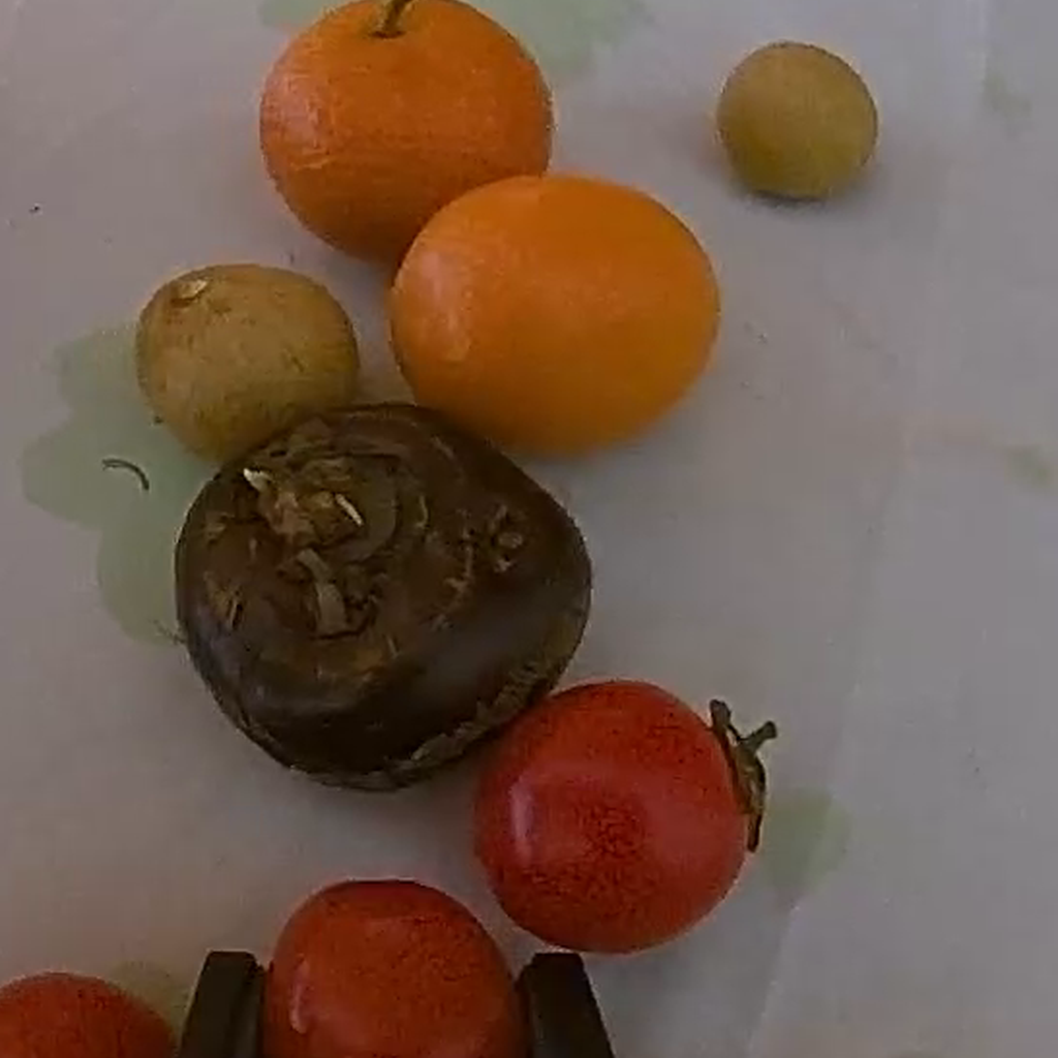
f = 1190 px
- Scanning the image from left to right, is the orange at (549, 301) passed before the red fruit at (388, 993)?
- No
- Treated as a south-up map, would the round red tomato at (43, 1045) lie to the north of the orange at (549, 301)?
- Yes
- Always grabbing the leftmost remaining item in view, which of the round red tomato at (43, 1045) or the orange at (549, 301) gets picked second?
- The orange
- Claim one: the red fruit at (388, 993) sits left of the round red tomato at (43, 1045). Claim two: the red fruit at (388, 993) sits right of the round red tomato at (43, 1045). Which claim is true, the first claim or the second claim?
- The second claim
